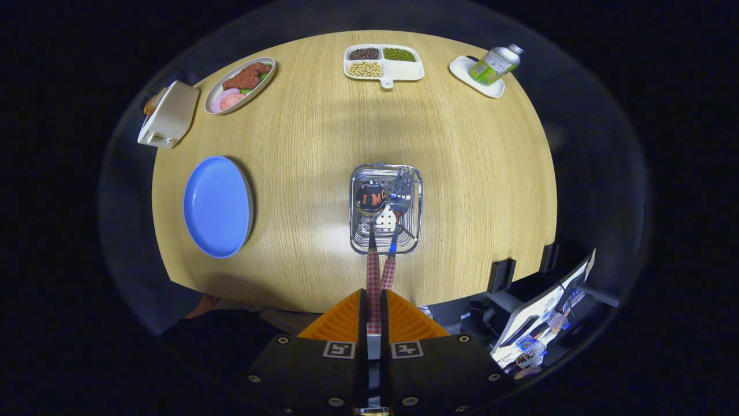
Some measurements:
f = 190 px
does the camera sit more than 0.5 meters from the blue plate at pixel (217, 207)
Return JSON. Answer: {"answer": false}
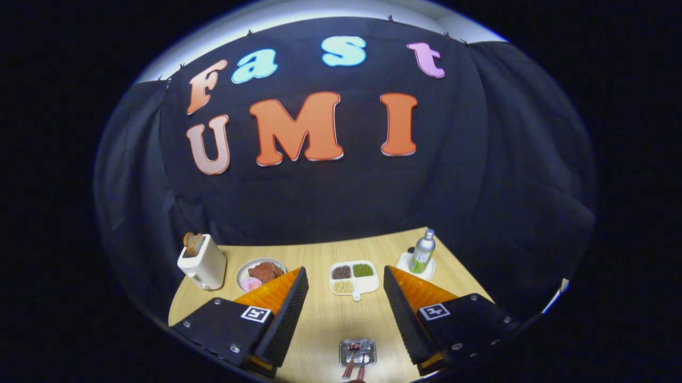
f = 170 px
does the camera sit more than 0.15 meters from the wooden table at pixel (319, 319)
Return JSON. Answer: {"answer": true}
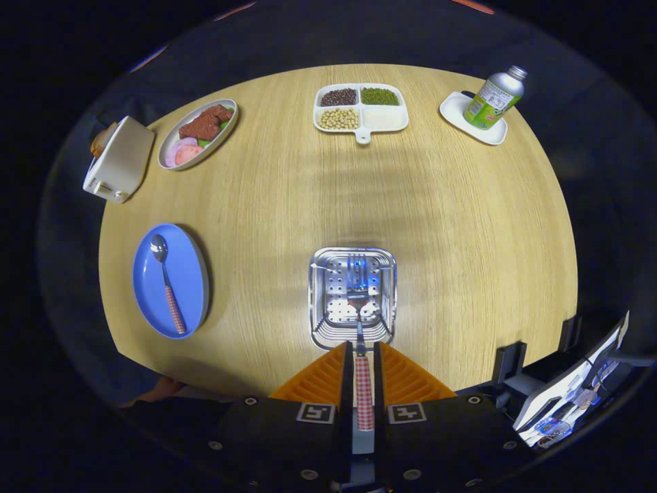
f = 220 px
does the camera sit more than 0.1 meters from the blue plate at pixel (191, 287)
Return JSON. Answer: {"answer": true}
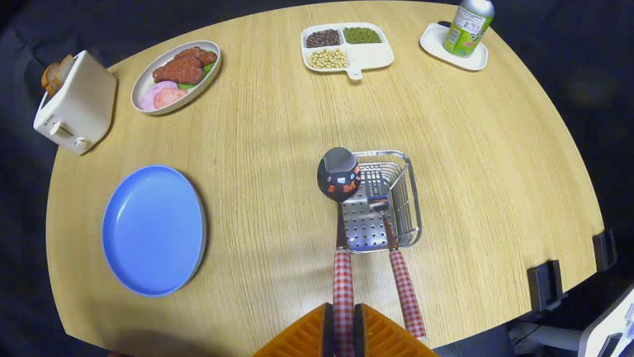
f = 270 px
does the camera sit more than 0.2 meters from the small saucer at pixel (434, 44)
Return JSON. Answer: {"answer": true}
